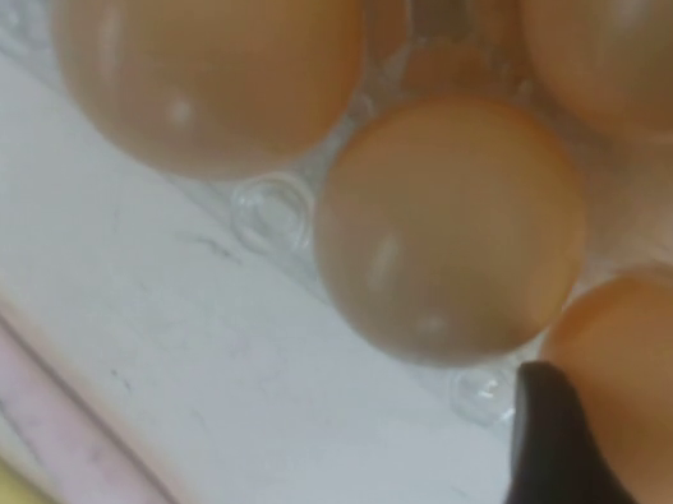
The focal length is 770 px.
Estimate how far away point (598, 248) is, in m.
0.159
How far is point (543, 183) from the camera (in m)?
0.125
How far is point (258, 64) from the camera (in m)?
0.116
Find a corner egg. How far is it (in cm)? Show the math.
Position in the image: (450, 217)
Edges: (315, 223), (584, 237)
Apparent span = √((584 - 315)² + (237 - 223)²) = 269 px
Actual span ≈ 4.6 cm
Distance = focal length · actual span / apparent span = 770 · 4.6 / 269 = 13.2 cm
